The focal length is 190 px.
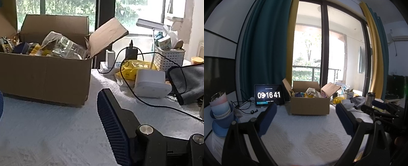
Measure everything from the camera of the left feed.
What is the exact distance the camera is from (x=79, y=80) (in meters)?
0.487

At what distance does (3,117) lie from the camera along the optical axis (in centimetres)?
41.6

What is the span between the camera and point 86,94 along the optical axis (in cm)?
49.8

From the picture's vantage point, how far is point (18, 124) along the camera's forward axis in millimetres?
409

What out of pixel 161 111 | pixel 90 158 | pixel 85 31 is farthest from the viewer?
pixel 85 31

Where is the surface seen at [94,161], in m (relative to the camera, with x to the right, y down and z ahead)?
(-0.007, 0.154, 0.355)

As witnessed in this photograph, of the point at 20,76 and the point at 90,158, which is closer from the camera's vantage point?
the point at 90,158

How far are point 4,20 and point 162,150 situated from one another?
65.0cm

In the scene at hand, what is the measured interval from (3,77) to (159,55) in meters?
0.503

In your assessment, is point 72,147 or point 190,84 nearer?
point 72,147

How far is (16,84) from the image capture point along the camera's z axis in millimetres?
478

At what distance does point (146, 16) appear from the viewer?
2239 mm

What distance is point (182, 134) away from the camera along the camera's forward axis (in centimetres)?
43.2

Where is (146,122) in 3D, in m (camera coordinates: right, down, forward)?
(0.115, 0.102, 0.476)

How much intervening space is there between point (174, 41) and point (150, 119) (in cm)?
31.8

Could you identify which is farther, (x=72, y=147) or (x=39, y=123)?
(x=39, y=123)

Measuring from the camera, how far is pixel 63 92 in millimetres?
491

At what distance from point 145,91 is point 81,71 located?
18.8 cm

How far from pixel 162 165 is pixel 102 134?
0.364m

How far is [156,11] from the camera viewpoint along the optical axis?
222.5 centimetres

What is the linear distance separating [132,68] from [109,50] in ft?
0.422

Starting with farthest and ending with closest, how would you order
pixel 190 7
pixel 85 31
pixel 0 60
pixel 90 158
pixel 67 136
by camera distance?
1. pixel 190 7
2. pixel 85 31
3. pixel 0 60
4. pixel 67 136
5. pixel 90 158

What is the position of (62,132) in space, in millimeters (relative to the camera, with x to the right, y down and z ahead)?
(-83, 113, 415)
